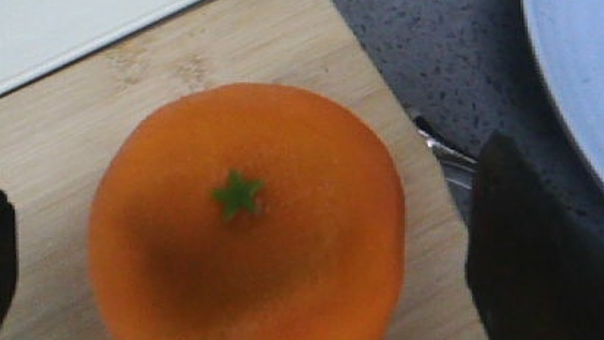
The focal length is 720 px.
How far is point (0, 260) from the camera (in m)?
0.10
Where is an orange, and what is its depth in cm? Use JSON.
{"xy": [247, 227], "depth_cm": 14.5}
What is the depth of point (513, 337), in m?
0.10
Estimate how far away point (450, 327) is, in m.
0.19
